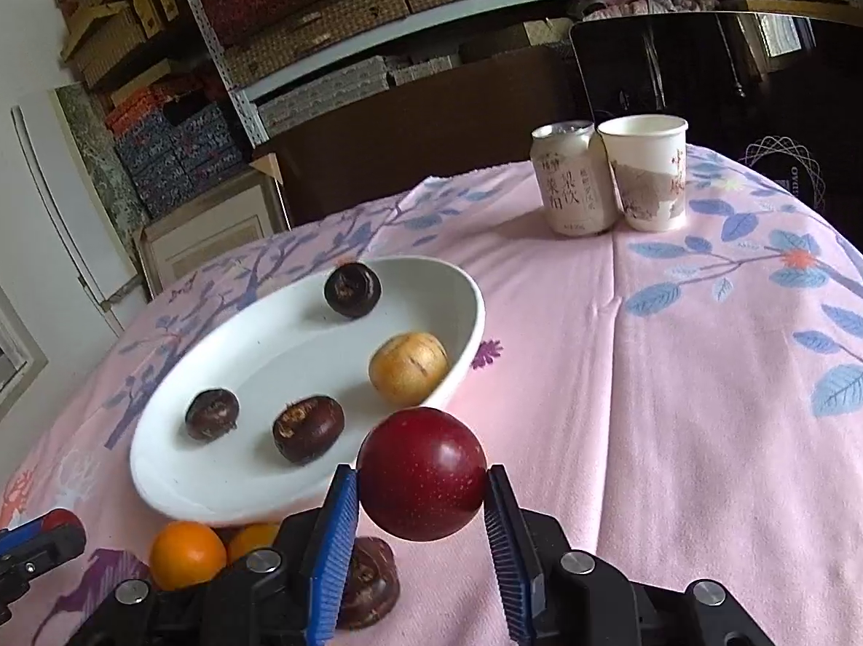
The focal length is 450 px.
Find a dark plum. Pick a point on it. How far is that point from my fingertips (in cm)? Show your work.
Where the fingertips would meet: at (426, 488), depth ≈ 12.9 cm
Dark plum: at (422, 475), depth ≈ 11.6 cm
Forward = object depth - fingertip depth = 11.6 - 12.9 = -1.3 cm
Right of the fingertips ≈ -0.1 cm
Down from the fingertips ≈ -0.8 cm
Total distance = sqrt(forward^2 + right^2 + down^2) = sqrt((-1.3)^2 + (-0.1)^2 + (-0.8)^2) = 1.5 cm
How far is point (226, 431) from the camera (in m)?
0.280
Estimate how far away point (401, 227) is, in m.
0.489
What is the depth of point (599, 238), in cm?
34.0
